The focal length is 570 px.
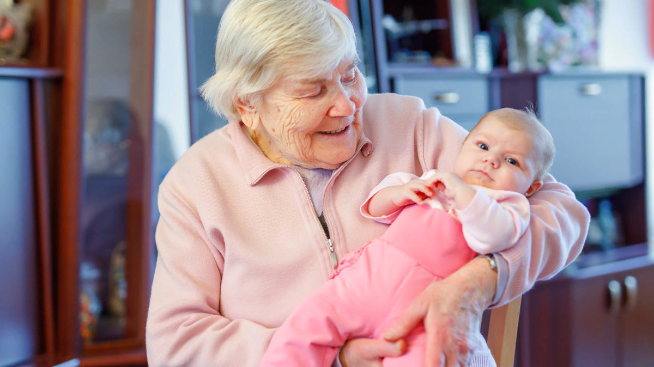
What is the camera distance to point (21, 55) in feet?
7.48

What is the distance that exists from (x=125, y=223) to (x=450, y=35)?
6.26 feet

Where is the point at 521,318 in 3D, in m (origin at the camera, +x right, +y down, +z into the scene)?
(0.91, 0.63, 2.68)

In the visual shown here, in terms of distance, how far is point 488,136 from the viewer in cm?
122

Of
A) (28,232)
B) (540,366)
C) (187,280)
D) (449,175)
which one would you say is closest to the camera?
(449,175)

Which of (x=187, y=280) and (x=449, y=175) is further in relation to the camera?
(x=187, y=280)

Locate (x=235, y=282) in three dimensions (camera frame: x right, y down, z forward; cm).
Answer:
(-22, 24, 136)

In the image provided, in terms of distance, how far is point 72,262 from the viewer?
223 cm

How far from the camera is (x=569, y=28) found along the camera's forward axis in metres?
3.36

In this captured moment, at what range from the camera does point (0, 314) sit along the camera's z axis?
2.06m

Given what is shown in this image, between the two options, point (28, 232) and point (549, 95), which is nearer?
point (28, 232)

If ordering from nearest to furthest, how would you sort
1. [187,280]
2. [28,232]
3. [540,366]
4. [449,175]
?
[449,175] < [187,280] < [28,232] < [540,366]

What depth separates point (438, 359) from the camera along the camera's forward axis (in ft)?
3.49

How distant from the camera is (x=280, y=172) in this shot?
55.2 inches

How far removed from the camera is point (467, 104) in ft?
9.25

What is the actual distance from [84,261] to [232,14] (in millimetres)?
1462

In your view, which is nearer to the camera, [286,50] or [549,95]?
[286,50]

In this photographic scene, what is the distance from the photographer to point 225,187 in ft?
4.59

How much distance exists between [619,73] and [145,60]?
98.7 inches

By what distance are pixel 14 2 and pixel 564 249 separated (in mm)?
2266

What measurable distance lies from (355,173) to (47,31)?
61.2 inches

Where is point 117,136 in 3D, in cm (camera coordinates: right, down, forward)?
(-86, -19, 235)

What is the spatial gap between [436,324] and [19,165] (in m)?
1.75
